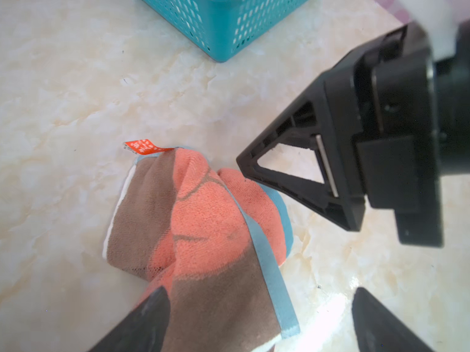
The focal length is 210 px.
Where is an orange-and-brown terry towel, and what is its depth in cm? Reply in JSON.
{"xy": [200, 235], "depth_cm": 14.1}
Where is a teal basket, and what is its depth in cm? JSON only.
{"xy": [222, 24], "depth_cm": 22.9}
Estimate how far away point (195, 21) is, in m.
0.244
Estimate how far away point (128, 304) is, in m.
0.185
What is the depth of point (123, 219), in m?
0.194
